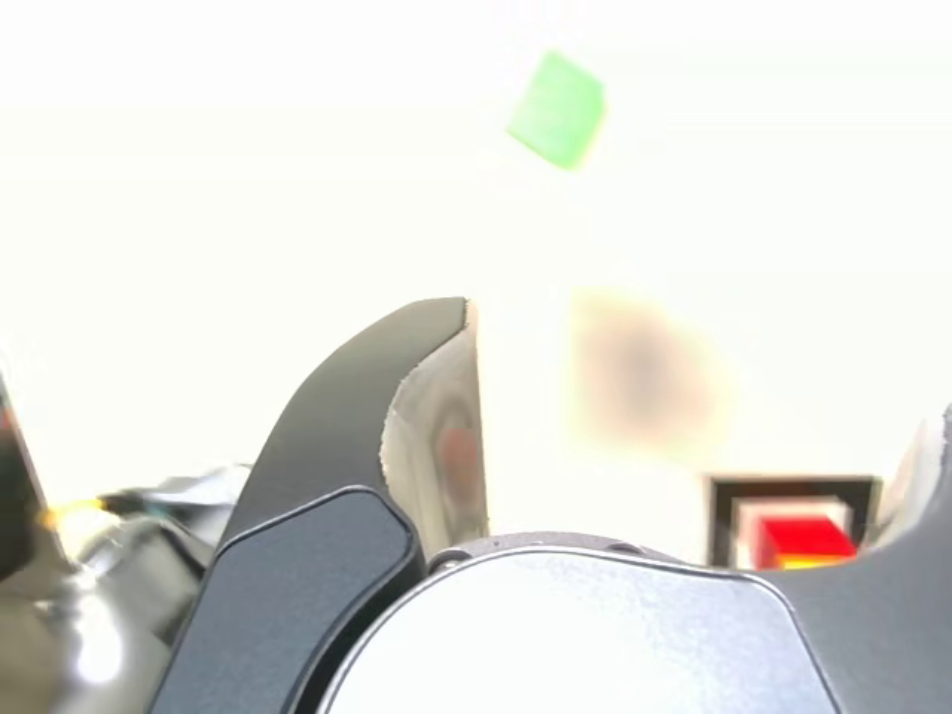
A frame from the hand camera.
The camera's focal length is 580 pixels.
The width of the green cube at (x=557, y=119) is 4.0 centimeters.
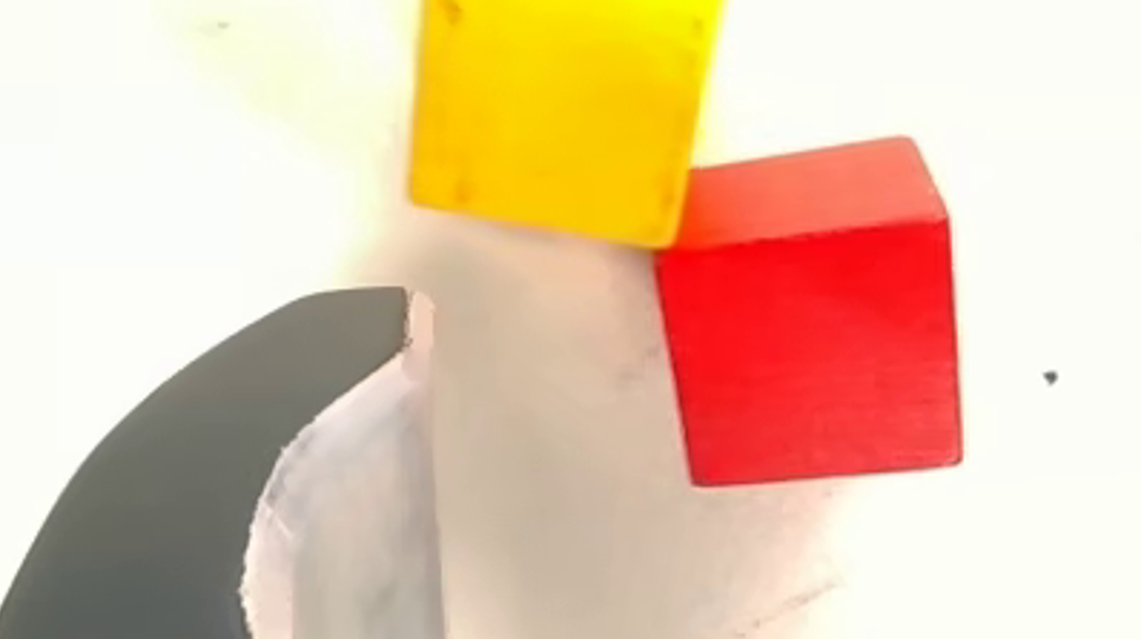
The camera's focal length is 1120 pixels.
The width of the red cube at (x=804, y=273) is 3.9 centimeters.
